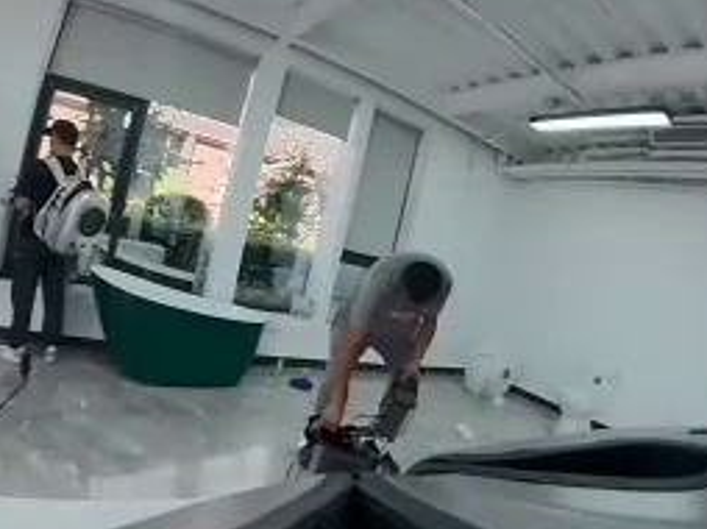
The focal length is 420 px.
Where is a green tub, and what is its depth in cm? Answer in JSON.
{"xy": [165, 338], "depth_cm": 252.5}
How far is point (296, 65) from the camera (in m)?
3.38
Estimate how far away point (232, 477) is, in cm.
183.2
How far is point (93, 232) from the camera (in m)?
2.29
